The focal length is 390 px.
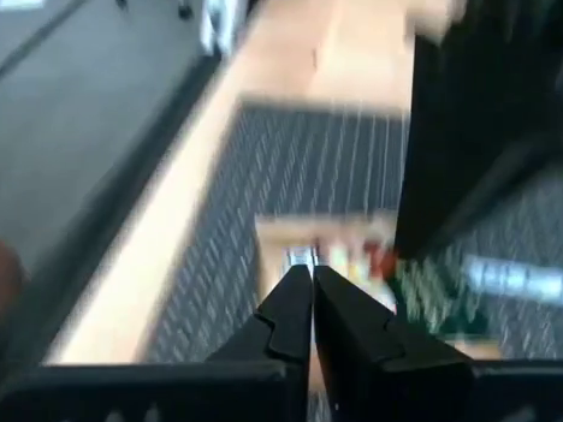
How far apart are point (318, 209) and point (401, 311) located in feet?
0.165

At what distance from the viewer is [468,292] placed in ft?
0.457

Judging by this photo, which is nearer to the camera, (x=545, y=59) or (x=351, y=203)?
(x=545, y=59)

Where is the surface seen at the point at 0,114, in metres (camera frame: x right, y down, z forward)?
(-0.924, -0.316, 1.267)

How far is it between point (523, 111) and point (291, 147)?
97 millimetres

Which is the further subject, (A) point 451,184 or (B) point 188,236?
(B) point 188,236

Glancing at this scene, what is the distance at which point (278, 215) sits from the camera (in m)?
0.158

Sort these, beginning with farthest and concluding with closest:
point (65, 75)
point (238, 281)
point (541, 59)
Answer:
point (65, 75)
point (238, 281)
point (541, 59)

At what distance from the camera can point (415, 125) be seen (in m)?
0.120

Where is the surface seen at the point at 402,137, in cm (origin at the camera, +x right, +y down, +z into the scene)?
(5.5, -3.3, 17.6)

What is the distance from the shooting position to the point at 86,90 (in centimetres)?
132.2

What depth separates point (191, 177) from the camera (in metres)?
0.168

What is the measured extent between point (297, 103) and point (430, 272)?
0.102 m

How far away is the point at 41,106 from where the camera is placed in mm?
1284

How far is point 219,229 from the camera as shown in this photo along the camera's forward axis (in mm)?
154

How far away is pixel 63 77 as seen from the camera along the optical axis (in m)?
1.374

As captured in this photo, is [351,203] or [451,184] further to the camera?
[351,203]

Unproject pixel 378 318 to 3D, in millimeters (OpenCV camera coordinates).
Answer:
(18, 20, 72)

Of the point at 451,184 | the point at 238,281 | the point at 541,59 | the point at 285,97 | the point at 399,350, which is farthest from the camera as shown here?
the point at 285,97

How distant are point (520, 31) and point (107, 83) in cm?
147.1

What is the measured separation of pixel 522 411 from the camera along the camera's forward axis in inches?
1.42

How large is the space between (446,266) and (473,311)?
1.8 centimetres

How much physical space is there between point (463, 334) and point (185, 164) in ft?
0.420
